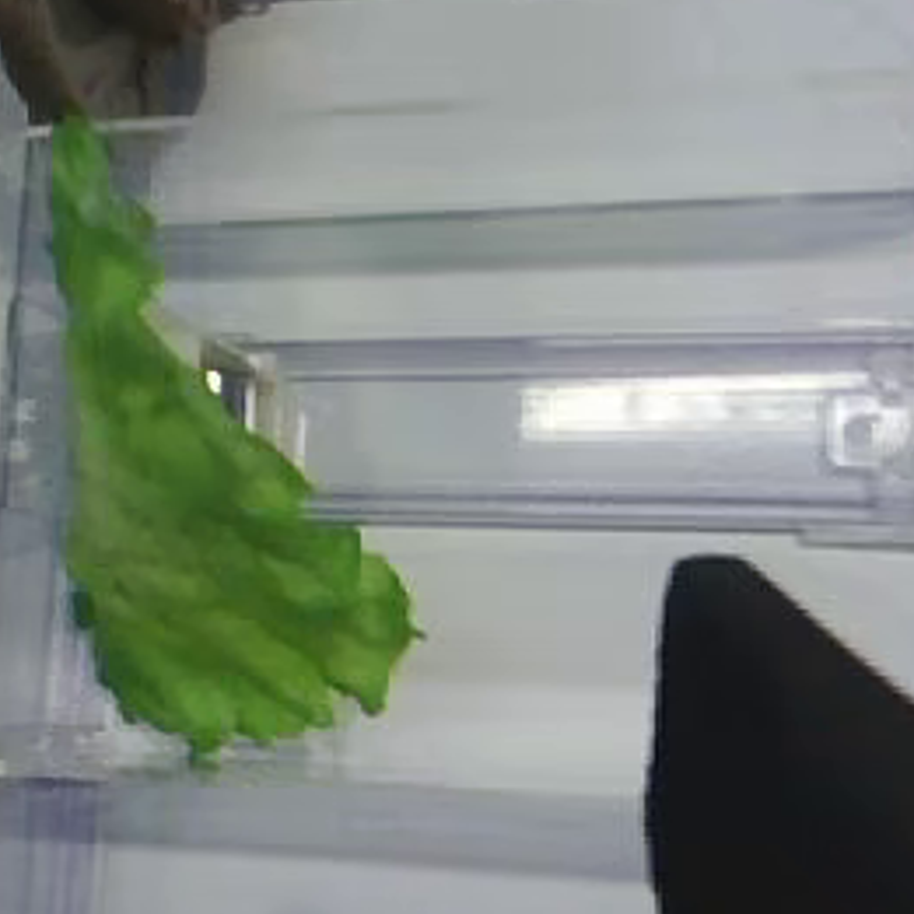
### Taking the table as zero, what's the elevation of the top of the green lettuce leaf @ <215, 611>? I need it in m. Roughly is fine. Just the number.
0.10

